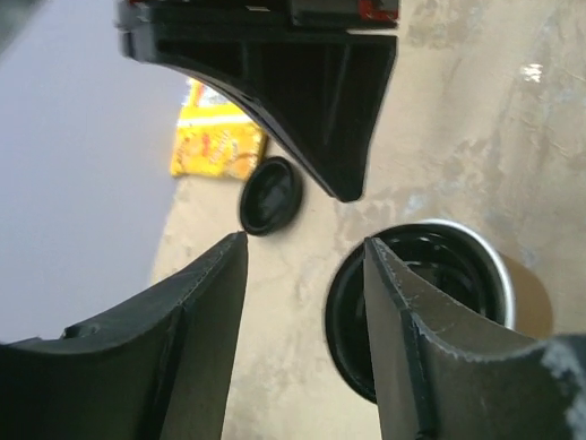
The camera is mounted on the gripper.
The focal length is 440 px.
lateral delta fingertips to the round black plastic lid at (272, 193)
2.1 in left
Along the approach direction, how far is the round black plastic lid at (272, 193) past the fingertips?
9.1 in
